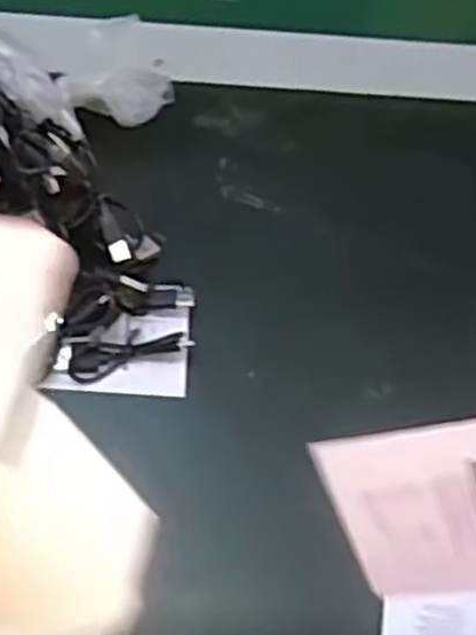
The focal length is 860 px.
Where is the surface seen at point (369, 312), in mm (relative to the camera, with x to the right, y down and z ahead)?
(61, -2, 413)

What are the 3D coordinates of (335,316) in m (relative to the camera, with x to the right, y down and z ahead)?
(0.045, 0.001, 0.409)

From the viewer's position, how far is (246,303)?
15.97 inches

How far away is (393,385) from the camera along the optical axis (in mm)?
397

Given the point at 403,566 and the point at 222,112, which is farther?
the point at 222,112

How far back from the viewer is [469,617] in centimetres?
35.4

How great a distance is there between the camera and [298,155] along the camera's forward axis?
44.0cm

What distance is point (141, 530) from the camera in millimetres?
194

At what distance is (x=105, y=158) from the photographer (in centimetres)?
43.2

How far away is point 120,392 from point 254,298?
0.078 m

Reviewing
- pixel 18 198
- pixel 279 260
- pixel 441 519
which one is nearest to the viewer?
pixel 441 519

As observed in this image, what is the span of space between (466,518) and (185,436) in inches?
8.52

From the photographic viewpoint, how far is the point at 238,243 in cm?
41.8

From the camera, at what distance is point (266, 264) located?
16.36 inches

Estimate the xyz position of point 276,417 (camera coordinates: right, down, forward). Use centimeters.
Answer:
(1.7, 4.5, 38.2)

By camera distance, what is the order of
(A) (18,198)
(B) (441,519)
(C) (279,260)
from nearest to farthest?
(B) (441,519) < (A) (18,198) < (C) (279,260)

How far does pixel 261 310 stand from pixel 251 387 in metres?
0.040

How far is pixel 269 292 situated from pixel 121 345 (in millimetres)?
76

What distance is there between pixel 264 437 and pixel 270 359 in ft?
0.121

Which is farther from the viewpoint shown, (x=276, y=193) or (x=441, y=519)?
(x=276, y=193)

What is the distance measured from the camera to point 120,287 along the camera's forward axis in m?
0.381

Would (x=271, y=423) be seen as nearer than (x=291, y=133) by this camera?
Yes

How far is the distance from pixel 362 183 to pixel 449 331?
0.280 feet
